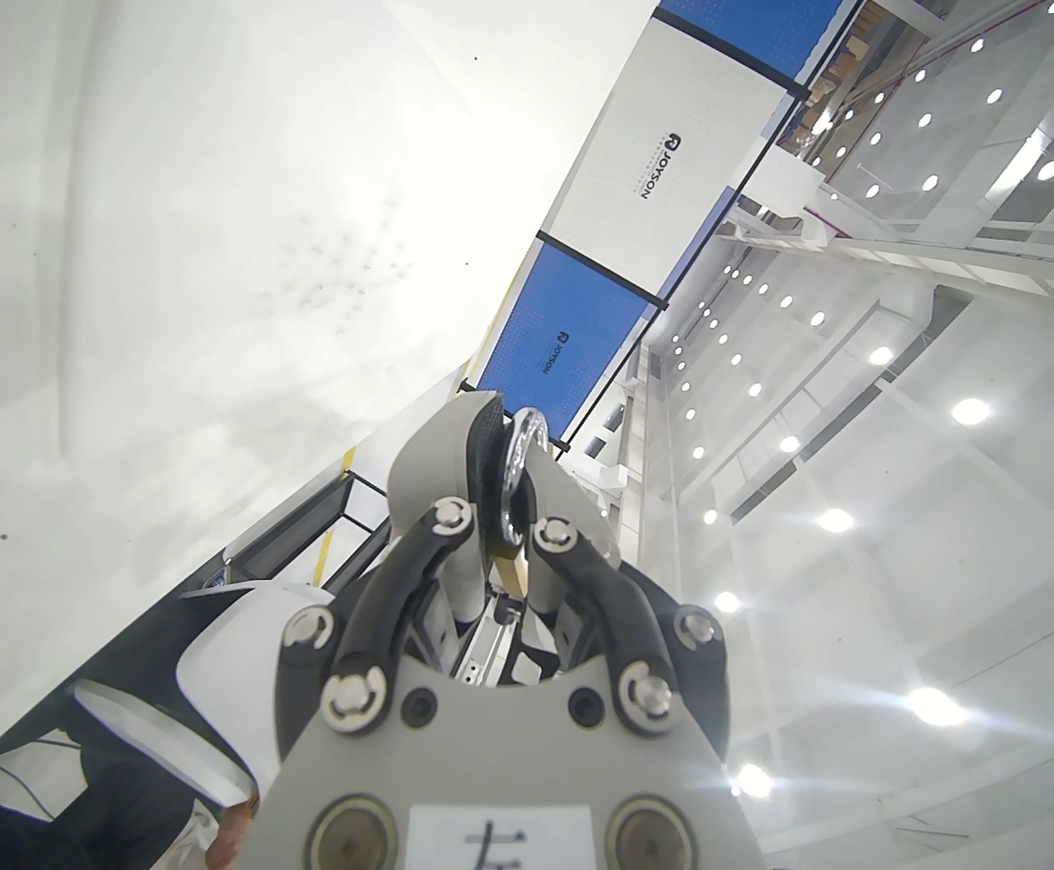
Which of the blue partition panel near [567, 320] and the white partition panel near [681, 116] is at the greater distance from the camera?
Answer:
blue partition panel
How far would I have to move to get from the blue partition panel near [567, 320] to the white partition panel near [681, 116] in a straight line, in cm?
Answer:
155.8
